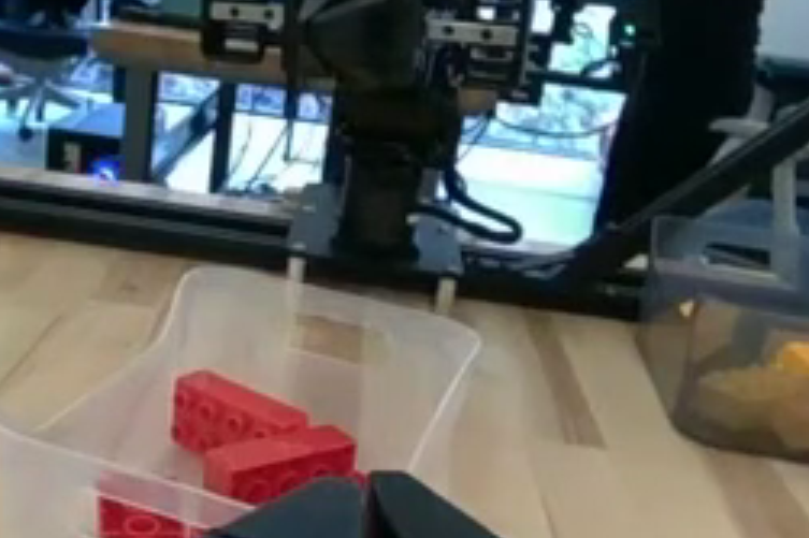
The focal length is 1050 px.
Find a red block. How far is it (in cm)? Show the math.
Pixel: (224, 413)
Opposite edges: (172, 412), (304, 412)
Span in the image = 304 - 172 = 132 px
Physical span ~ 6.3 cm
Depth = focal length * physical span / span in the image = 1050 * 6.3 / 132 = 50.1 cm
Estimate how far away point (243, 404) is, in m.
0.471
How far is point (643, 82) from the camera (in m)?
2.093
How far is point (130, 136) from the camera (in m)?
2.090
